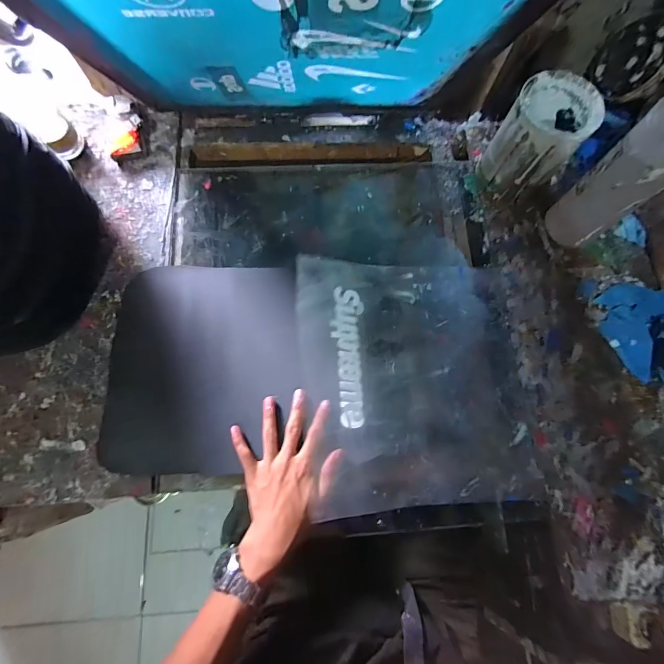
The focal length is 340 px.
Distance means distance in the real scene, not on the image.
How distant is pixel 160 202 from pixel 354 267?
0.331m

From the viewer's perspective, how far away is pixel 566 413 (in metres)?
0.472

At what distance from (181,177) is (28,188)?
0.700ft

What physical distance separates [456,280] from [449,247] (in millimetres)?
61

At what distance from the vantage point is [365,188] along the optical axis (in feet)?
1.864

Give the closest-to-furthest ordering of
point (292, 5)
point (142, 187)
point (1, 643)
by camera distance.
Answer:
point (292, 5)
point (142, 187)
point (1, 643)

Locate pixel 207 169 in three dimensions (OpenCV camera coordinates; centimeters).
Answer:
(-21.1, -27.7, 57.7)

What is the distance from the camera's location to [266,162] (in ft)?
1.991

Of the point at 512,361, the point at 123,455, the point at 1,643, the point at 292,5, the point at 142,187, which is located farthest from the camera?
the point at 1,643

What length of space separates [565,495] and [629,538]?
0.083 m

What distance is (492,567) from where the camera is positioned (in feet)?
2.150

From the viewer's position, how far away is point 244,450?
43.8cm

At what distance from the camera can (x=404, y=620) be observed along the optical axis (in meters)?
0.403

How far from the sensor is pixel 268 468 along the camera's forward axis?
42.8 centimetres

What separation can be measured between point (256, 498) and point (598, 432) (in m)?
0.465

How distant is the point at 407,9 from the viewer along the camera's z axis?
28.6 cm

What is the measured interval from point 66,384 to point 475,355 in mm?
578

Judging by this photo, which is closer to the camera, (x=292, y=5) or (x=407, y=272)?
(x=292, y=5)

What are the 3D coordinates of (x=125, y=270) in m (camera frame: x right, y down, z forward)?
(-0.310, -0.092, 0.510)

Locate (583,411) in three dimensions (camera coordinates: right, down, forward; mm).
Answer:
(351, 111, 474)

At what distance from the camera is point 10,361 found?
470 mm

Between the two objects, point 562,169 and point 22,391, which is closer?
point 22,391
